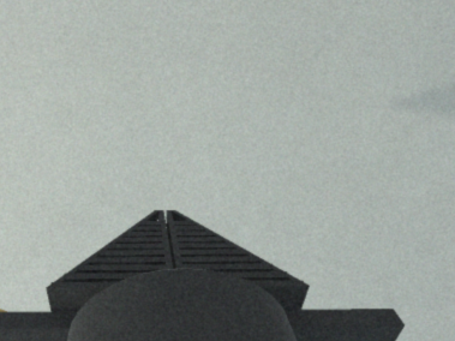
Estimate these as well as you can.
> Give me the range from the camera to the spot at pixel (108, 144).
A) 2.9 in
B) 4.9 in
C) 1.7 in
D) 8.4 in
D)
> Now find how far the spot at pixel (20, 309) is from the spot at pixel (178, 159).
A) 4.7 in
B) 7.6 in
C) 2.9 in
D) 12.3 in
B)
> How much distance separates the camera from the spot at pixel (178, 159)?
A) 35.0 in
B) 17.8 in
C) 9.1 in
C)
> Let me know the depth of the spot at pixel (20, 309).
A) 6.7 in
B) 10.6 in
C) 4.3 in
D) 16.6 in
B)
